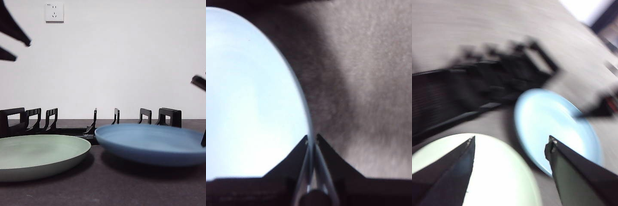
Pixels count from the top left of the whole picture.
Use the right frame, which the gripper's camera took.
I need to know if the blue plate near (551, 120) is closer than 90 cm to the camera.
Yep
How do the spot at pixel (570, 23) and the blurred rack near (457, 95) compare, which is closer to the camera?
blurred rack near (457, 95)
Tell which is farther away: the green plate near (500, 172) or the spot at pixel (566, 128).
spot at pixel (566, 128)
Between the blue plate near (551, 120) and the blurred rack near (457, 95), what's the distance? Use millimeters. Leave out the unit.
216
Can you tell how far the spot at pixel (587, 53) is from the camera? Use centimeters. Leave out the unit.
76.2
